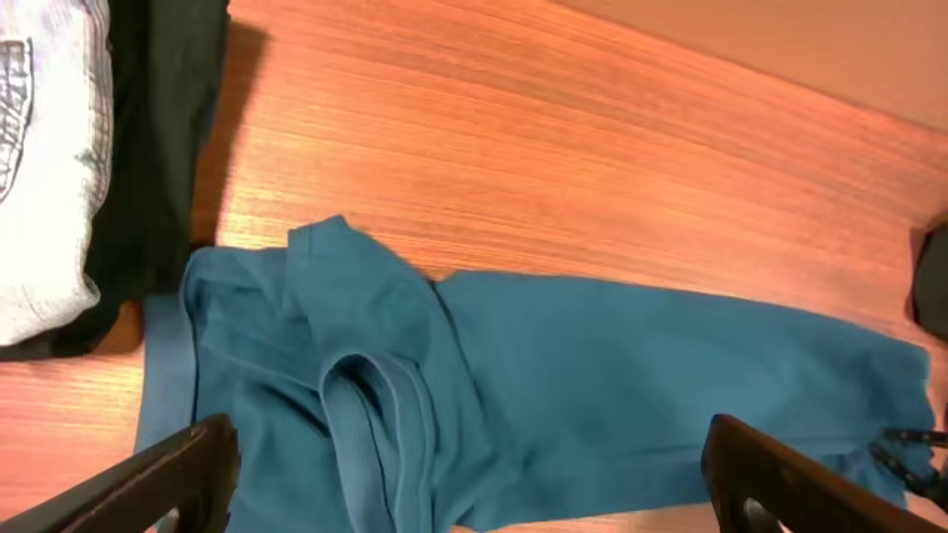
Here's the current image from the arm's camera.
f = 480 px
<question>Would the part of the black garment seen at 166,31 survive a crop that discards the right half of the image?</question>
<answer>Yes.</answer>
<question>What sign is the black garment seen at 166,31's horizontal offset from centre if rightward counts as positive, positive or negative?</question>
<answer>Negative.</answer>
